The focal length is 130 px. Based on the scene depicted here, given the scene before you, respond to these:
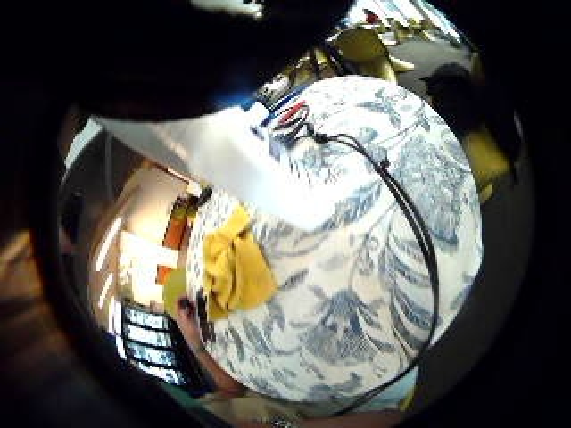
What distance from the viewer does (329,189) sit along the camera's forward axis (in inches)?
6.59

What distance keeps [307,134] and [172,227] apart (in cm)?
406.3

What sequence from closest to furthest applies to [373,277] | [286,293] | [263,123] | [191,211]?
[373,277] < [286,293] < [263,123] < [191,211]

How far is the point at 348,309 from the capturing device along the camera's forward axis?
0.100m

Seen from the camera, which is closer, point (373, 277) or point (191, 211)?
point (373, 277)

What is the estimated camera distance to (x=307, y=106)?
0.277 meters

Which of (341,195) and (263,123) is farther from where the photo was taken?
(263,123)

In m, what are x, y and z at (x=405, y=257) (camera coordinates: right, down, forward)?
(0.100, 0.044, 0.087)

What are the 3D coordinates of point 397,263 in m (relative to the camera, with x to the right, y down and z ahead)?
(0.093, 0.049, 0.091)

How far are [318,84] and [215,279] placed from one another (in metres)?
0.546

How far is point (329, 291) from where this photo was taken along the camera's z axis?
0.120 m

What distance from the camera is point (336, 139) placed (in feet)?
0.596

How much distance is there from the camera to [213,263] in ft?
0.753

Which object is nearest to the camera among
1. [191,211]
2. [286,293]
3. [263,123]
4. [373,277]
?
[373,277]

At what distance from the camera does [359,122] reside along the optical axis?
6.50 inches

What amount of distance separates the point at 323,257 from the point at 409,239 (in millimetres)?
87

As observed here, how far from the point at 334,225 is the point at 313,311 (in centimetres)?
9.8

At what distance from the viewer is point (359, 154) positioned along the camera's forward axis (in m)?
0.152

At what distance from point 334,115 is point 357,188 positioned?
15.7cm

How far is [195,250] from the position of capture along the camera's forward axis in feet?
1.513

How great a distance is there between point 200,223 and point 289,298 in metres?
0.551

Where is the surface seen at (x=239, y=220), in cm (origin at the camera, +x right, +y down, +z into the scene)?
(-10.4, 3.0, 27.1)

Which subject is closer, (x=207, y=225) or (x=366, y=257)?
(x=366, y=257)
